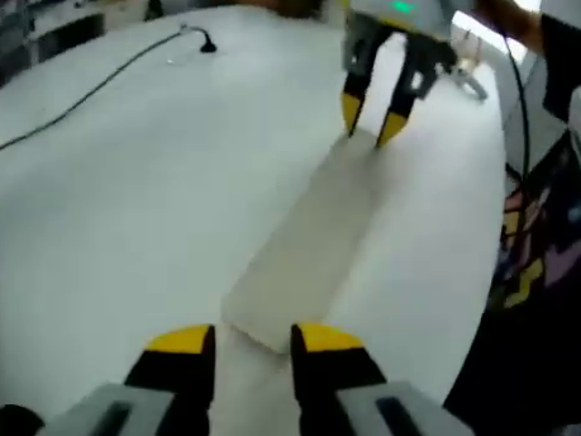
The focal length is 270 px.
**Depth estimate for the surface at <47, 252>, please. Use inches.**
6.3 in.

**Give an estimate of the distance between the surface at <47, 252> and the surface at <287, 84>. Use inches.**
Best guess: 15.4 in.

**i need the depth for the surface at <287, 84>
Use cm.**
Somewhere near 37.9 cm.

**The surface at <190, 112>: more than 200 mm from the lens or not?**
yes

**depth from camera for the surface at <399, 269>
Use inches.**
I'd estimate 8.1 in.

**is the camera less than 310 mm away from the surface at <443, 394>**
yes

